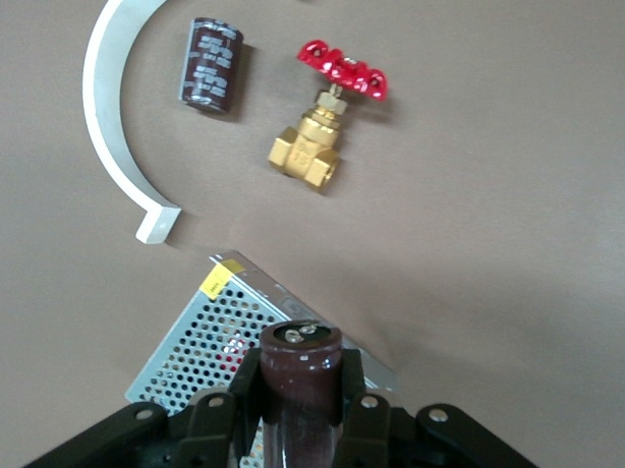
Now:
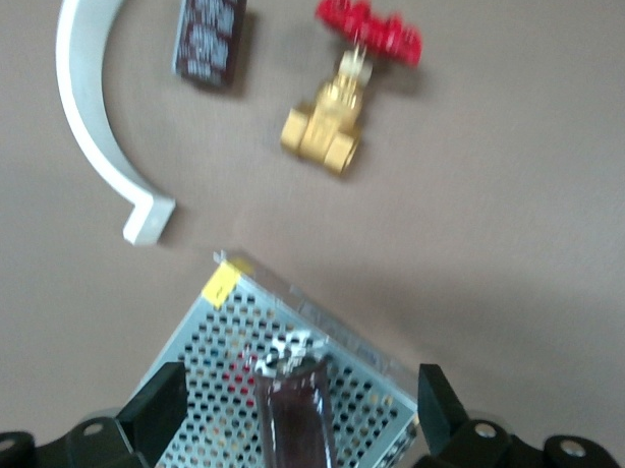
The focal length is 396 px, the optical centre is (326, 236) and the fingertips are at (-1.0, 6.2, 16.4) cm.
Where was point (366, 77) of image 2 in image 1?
[343, 108]
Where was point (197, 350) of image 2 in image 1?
[196, 334]
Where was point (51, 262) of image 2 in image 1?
[75, 257]
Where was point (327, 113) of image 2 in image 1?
[308, 138]
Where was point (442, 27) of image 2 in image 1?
[410, 65]
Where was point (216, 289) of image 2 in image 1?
[212, 284]
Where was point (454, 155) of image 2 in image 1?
[419, 174]
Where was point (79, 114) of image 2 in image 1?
[100, 131]
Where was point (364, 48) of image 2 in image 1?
[339, 86]
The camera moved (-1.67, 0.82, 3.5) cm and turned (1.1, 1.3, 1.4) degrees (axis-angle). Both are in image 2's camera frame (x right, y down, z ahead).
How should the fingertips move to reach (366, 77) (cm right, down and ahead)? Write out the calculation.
Same point in image 1: (343, 108)
Lens distortion: small
With the camera's turn undone = (343, 108) rotated by (-1.1, -1.3, -1.4) degrees = (331, 116)
Disparity in y = 116 − 77 = 39 px
Pixels from centre = 116 − 236 = -120 px
Depth = (focal length × move down − pixels from centre × move ahead) ÷ disparity = (396 × 0.82 − (-120) × 3.5) ÷ 39 = (324.72 − (-420)) ÷ 39 = 744.72 ÷ 39 = 19.1 cm
Right of the camera = (x − centre x) × depth ÷ focal length = (366 − 326) × 19.1 ÷ 396 = 1.9 cm
Down from the camera = (y − centre y) × depth ÷ focal length = (77 − 236) × 19.1 ÷ 396 = -7.7 cm
From the fingertips = (right, down, depth) − fingertips = (1.9, -7.7, 19.1) − (-1.0, 6.2, 16.4) = (2.9, -13.9, 2.7) cm
Is that point where the fingertips would close? no
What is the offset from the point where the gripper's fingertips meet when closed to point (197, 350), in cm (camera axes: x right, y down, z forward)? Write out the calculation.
Same point in image 1: (196, 334)
Lens distortion: small
With the camera's turn undone = (196, 334) rotated by (-1.1, -1.3, -1.4) degrees = (188, 346)
Disparity in x = 188 − 197 = -9 px, too small to triangulate
Depth by eye ≈ 18.0 cm
Right of the camera = (x − centre x) × depth ÷ focal length = (197 − 326) × 18.0 ÷ 396 = -5.9 cm
Down from the camera = (y − centre y) × depth ÷ focal length = (350 − 236) × 18.0 ÷ 396 = 5.2 cm
From the fingertips = (right, down, depth) − fingertips = (-5.9, 5.2, 18.0) − (-1.0, 6.2, 16.4) = (-4.9, -1.0, 1.6) cm
Is that point where the fingertips would close? no
